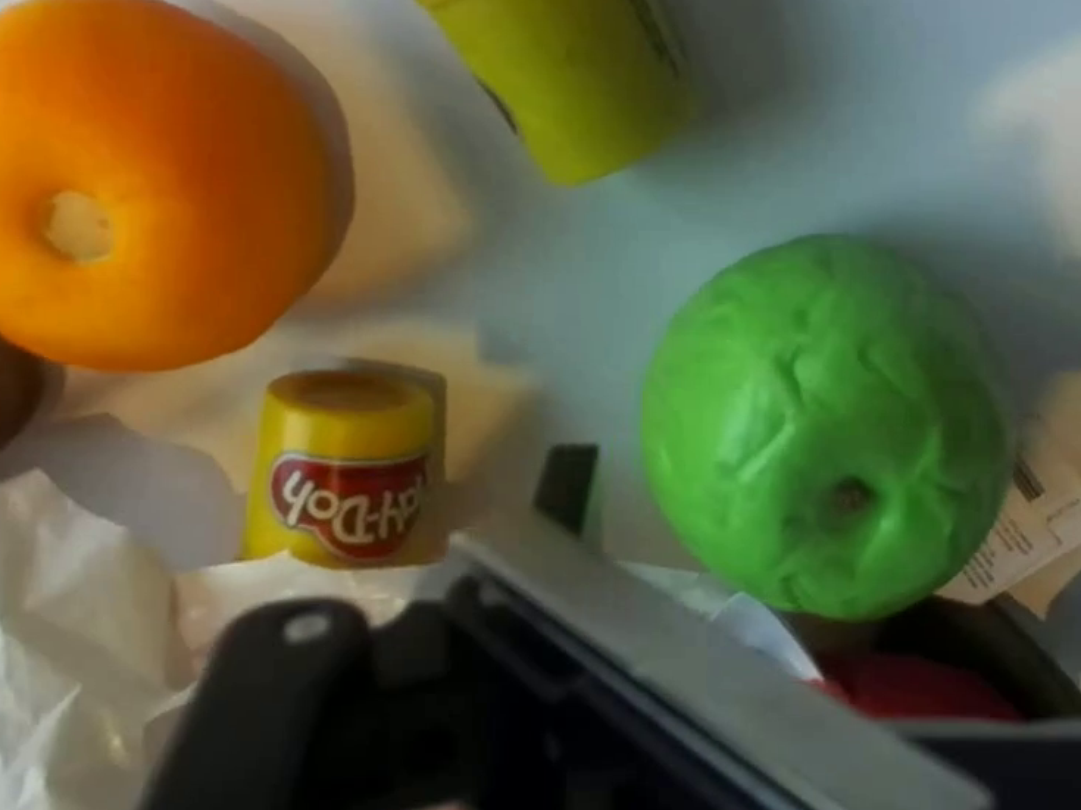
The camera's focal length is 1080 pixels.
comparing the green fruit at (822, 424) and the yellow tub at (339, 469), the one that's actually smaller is the yellow tub.
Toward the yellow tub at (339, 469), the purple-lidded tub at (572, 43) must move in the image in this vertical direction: down.
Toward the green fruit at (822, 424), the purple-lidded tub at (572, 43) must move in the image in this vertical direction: down.
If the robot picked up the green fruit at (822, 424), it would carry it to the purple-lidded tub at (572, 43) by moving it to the left in the frame.
